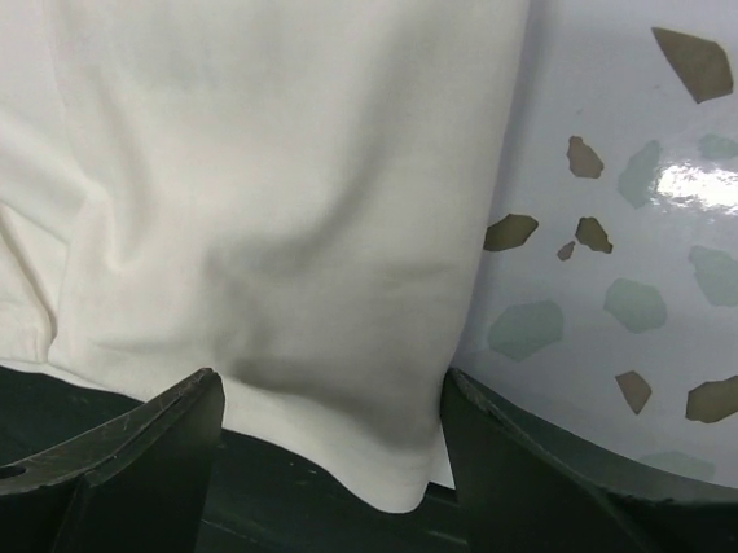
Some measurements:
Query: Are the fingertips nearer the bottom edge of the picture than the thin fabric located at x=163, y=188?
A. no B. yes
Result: B. yes
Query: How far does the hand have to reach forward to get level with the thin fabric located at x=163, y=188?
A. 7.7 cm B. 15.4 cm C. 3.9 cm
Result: C. 3.9 cm
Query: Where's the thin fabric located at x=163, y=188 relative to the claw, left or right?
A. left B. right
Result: A. left
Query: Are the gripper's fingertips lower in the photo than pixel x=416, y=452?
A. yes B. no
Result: B. no
